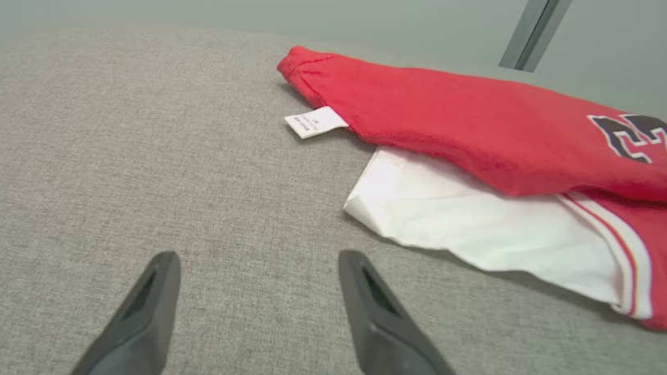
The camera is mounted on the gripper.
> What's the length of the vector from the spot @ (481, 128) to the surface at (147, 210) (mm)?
Measured point to point, the spot @ (481, 128) and the surface at (147, 210) are 184 mm apart.
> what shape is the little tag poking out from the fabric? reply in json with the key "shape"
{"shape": "rectangular"}
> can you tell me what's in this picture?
a red and white piece of fabric with a small tag lies on a grey textured surface, with two dark gripper fingers at the bottom of the view.
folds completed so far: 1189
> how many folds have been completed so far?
1189 folds
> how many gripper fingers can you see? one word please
two
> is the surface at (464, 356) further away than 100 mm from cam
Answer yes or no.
yes
